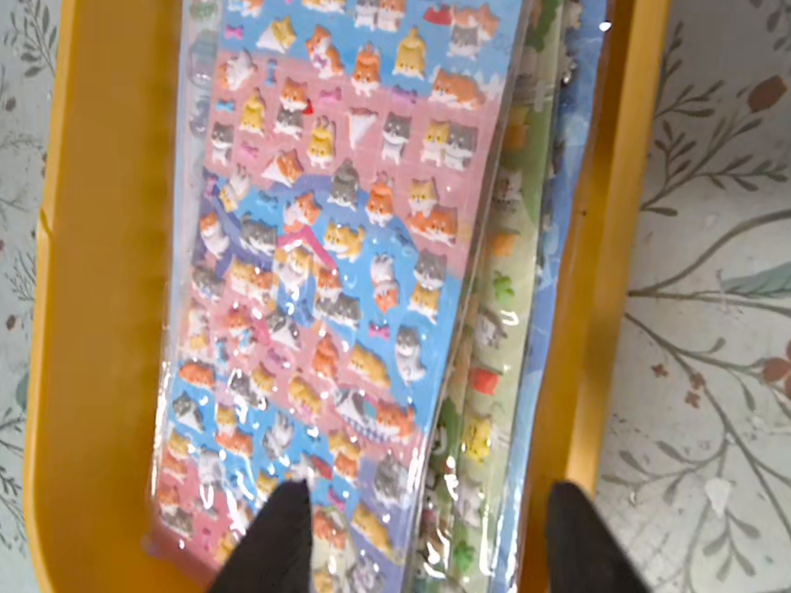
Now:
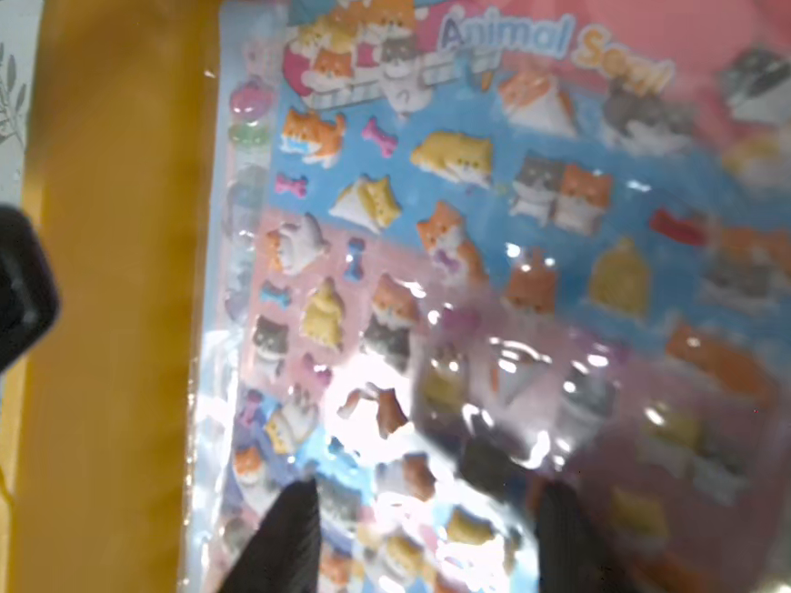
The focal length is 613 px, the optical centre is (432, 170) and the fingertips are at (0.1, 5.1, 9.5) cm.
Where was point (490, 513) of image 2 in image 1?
[348, 217]
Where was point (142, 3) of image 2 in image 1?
out of view
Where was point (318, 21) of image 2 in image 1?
out of view
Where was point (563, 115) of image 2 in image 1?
out of view
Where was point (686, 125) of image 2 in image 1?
out of view
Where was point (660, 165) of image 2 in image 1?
out of view
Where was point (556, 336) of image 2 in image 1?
[381, 96]
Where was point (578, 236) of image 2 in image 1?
[389, 32]
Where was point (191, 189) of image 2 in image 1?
[166, 54]
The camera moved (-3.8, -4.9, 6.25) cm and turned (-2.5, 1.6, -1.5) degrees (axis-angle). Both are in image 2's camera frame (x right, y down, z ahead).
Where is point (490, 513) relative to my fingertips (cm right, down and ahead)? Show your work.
In image 1: (348, 217)
Lens distortion: small
Corrected for the turn = (348, 217) rotated by (2.5, -1.6, 1.5) degrees = (330, 188)
Parallax in y = 188 - 513 = -325 px
Pixels from centre = 188 - 170 = 18 px
Depth = (focal length * move down - pixels from centre * move ahead) / parallax = (613 * (-4.9) - 18 * 6.25) / (-325) = (-3003.7 - 112.5) / (-325) = -3116.2 / (-325) = 9.6 cm
Right of the camera ~ 0.9 cm
Down from the camera ~ 5.0 cm
From the fingertips = (right, down, depth) - fingertips = (0.9, 5.0, 9.6) - (0.1, 5.1, 9.5) = (0.8, -0.1, 0.1) cm
Between the fingers? yes
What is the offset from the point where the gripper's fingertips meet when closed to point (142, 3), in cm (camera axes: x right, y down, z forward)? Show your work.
In image 1: out of view, so can't triangulate
Depth ~ 11.1 cm
Right of the camera ~ -5.3 cm
Down from the camera ~ -2.8 cm
From the fingertips = (right, down, depth) - fingertips = (-5.3, -2.8, 11.1) - (0.1, 5.1, 9.5) = (-5.4, -7.9, 1.6) cm
Between the fingers? no
